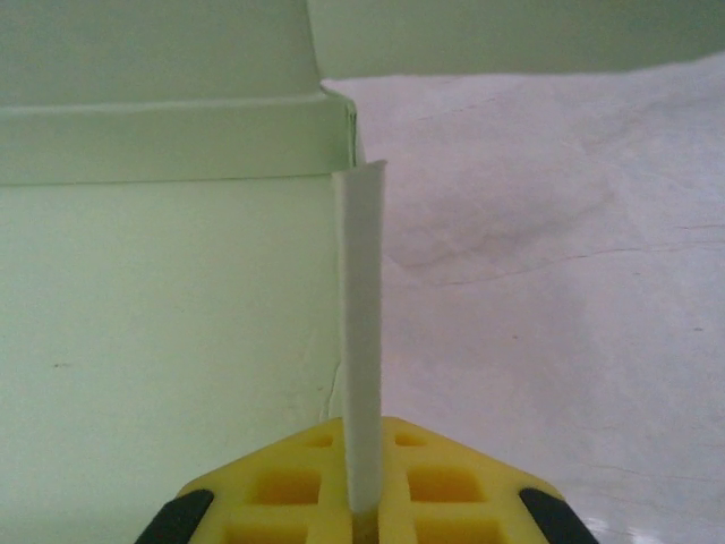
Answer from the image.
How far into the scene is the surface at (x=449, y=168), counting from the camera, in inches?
approx. 7.8 in
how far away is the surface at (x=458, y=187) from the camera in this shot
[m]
approx. 0.198 m
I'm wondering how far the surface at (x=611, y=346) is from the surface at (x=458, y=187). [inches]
approx. 3.6 in
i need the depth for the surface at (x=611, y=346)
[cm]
approx. 18.0 cm
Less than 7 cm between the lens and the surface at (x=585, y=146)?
no
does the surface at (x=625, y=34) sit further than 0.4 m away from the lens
no
